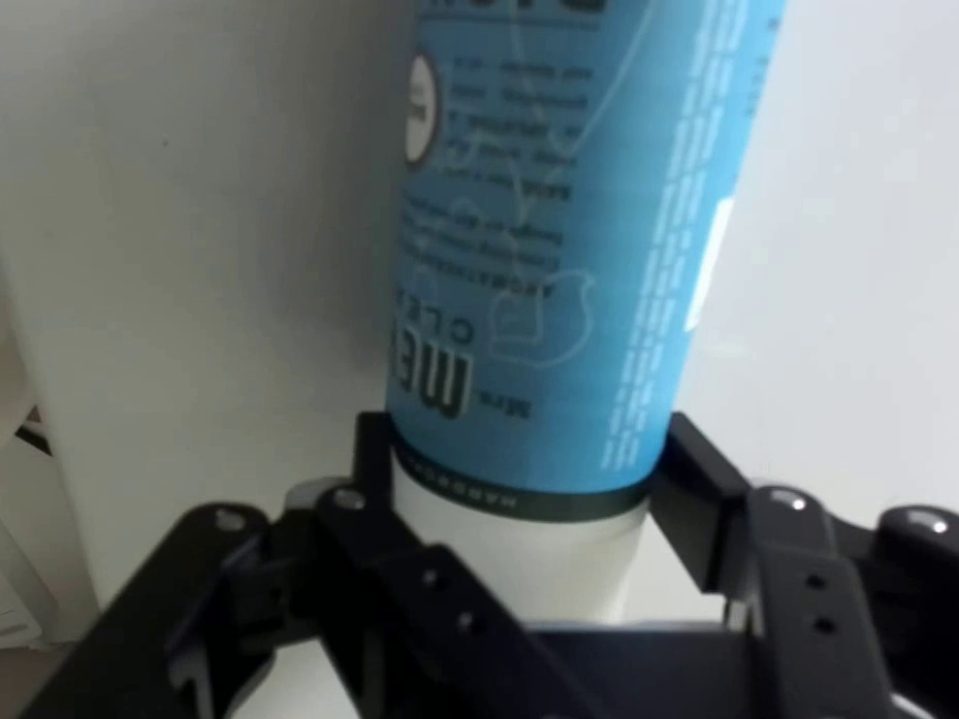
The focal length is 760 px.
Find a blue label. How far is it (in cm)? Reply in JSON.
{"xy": [584, 96], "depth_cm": 11.2}
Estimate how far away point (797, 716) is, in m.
0.072
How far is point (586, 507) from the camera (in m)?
0.143
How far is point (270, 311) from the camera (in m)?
0.186
